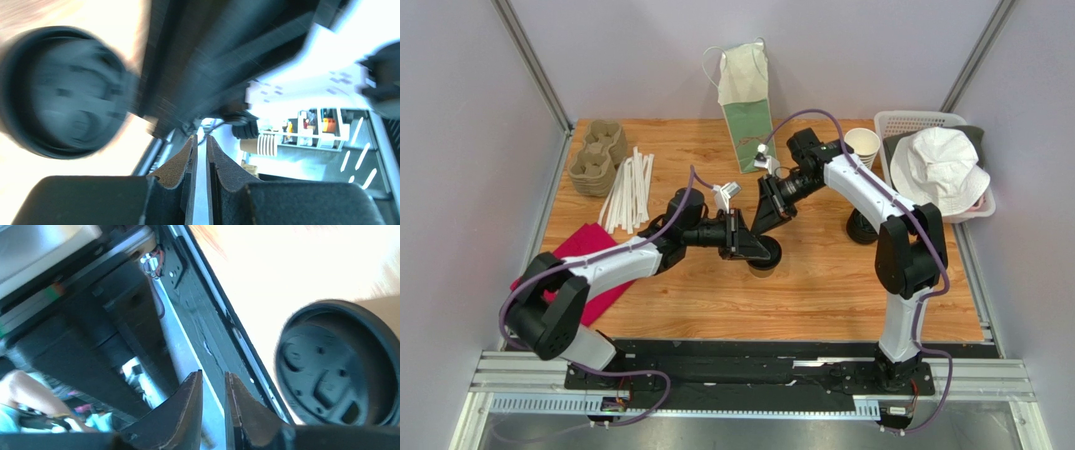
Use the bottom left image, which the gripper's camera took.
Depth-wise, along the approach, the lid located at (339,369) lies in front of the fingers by 1.1 cm.
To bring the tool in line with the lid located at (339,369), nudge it right.
